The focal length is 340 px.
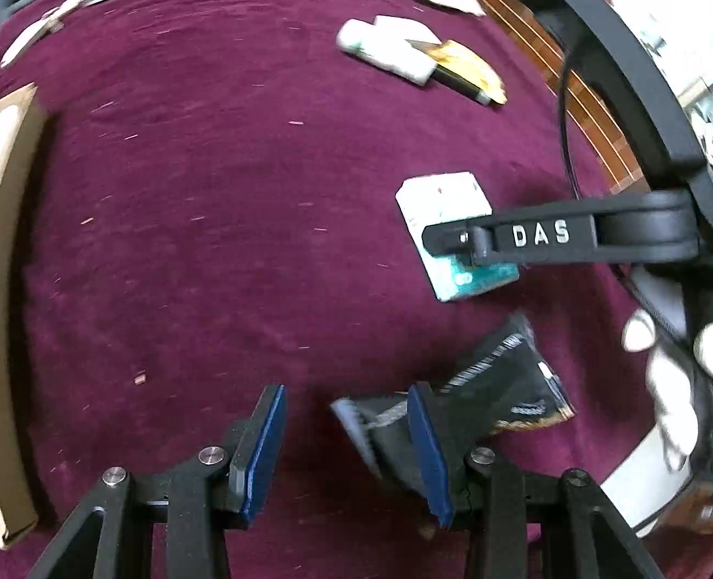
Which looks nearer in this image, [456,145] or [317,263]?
[317,263]

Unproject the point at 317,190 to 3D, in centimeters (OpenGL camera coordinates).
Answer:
(-2.3, 6.0, -19.6)

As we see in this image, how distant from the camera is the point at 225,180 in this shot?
7.20 inches

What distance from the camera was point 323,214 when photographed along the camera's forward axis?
0.19 metres

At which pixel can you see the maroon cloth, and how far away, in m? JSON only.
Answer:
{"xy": [233, 222], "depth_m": 0.176}

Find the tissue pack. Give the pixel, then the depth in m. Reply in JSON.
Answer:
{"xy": [445, 199], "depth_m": 0.195}

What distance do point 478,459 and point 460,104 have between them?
11.71 inches

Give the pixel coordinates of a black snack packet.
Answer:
[500, 390]

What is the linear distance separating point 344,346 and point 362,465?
0.06m

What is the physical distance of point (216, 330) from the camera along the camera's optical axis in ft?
0.51

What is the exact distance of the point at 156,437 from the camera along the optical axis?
13.0cm

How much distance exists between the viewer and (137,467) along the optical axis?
122 millimetres

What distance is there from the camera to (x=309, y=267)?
0.18 meters

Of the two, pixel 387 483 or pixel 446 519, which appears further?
pixel 387 483

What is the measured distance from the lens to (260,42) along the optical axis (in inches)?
9.21

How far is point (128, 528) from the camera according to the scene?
0.05 metres

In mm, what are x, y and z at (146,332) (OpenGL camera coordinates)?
(-107, -21, -145)

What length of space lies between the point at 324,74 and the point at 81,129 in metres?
0.20

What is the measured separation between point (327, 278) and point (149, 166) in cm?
13.6

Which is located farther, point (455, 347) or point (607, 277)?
point (607, 277)
